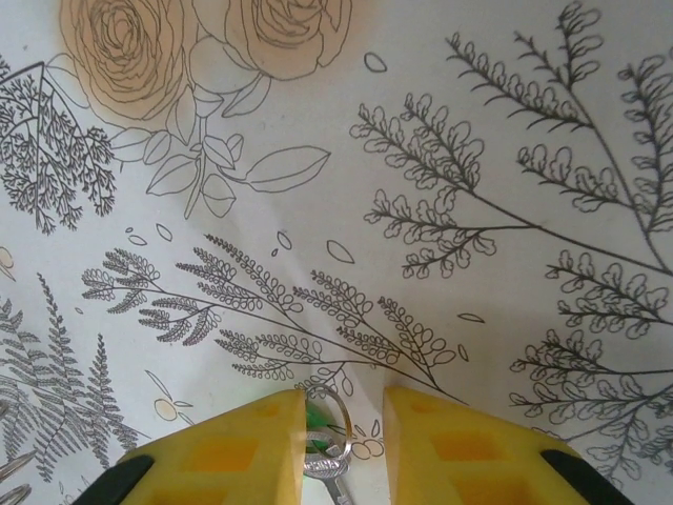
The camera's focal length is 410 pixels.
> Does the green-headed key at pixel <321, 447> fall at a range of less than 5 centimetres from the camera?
No
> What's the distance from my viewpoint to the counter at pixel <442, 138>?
7.3 centimetres
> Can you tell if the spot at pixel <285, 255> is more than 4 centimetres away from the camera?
Yes
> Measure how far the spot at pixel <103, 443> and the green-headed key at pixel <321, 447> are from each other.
9.0 centimetres
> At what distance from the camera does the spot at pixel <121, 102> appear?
9.7 centimetres
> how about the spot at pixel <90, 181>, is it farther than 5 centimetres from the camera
Yes
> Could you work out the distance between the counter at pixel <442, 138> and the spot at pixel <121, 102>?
7.6 centimetres
